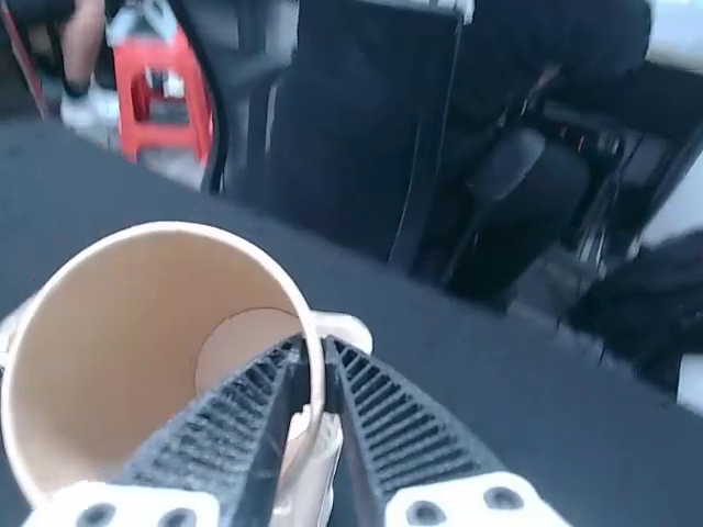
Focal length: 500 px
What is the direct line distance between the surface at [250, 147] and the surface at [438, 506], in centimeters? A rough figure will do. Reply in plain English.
The 3D distance between the surface at [250, 147] and the surface at [438, 506] comes to 65 cm.
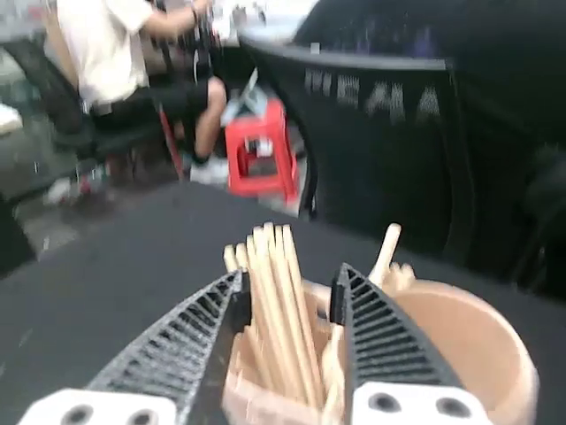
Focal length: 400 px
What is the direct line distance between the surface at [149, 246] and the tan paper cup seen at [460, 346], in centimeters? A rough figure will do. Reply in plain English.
The 3D distance between the surface at [149, 246] and the tan paper cup seen at [460, 346] comes to 41 cm.
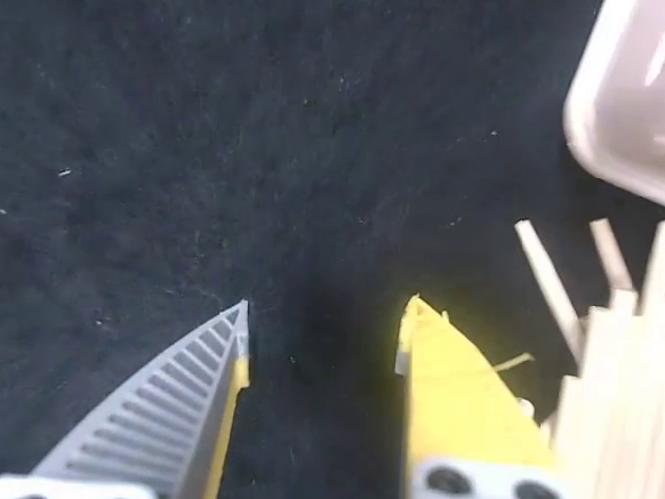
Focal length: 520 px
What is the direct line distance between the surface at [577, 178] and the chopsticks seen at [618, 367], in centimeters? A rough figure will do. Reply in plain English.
The 3D distance between the surface at [577, 178] and the chopsticks seen at [618, 367] comes to 5 cm.
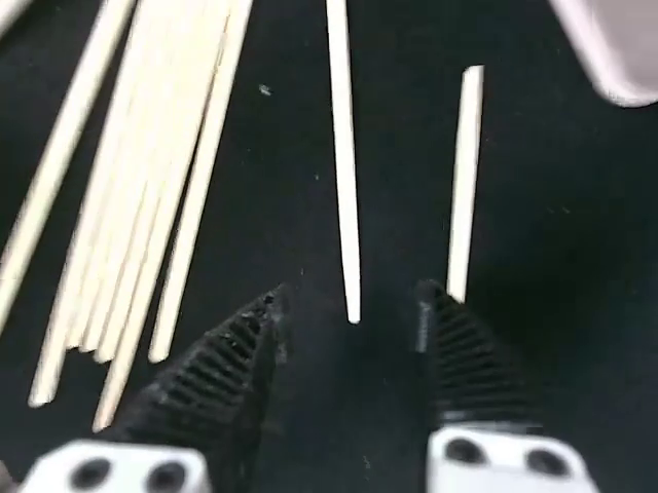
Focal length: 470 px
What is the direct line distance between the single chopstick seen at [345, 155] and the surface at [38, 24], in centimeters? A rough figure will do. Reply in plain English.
The 3D distance between the single chopstick seen at [345, 155] and the surface at [38, 24] comes to 11 cm.
